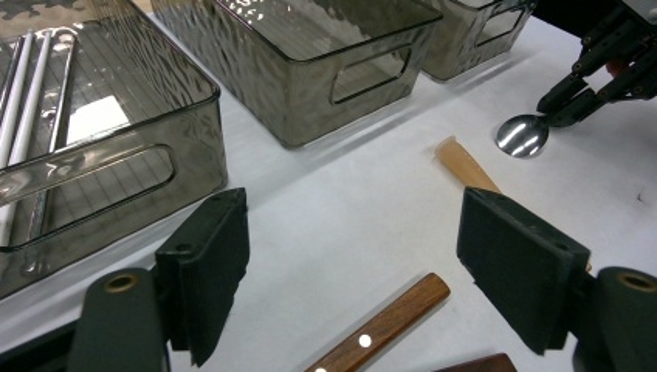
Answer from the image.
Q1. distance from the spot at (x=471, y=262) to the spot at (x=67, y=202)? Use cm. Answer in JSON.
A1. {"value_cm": 22.9}

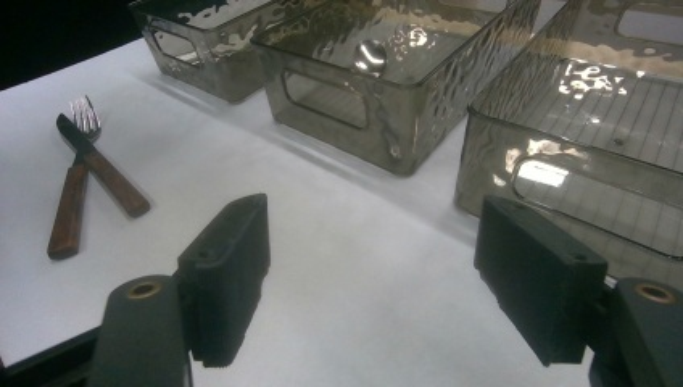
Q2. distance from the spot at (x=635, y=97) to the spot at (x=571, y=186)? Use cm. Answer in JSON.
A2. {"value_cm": 14.8}

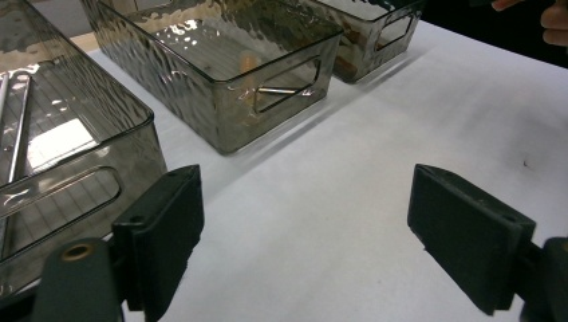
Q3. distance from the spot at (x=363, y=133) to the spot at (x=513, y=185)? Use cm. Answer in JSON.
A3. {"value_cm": 14.2}

